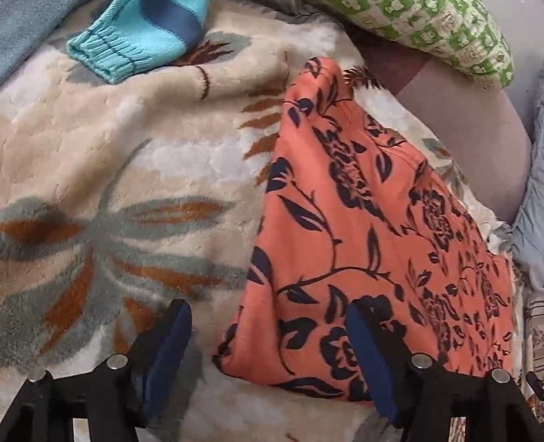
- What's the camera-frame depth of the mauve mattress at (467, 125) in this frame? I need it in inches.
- 17.1 in
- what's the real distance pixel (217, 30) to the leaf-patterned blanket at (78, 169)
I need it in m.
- 0.182 m
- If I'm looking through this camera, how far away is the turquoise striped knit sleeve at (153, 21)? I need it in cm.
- 18.3 cm
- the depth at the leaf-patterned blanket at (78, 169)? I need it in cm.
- 12.3 cm
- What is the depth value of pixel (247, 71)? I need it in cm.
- 21.3 cm
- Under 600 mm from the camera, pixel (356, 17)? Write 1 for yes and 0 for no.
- 1
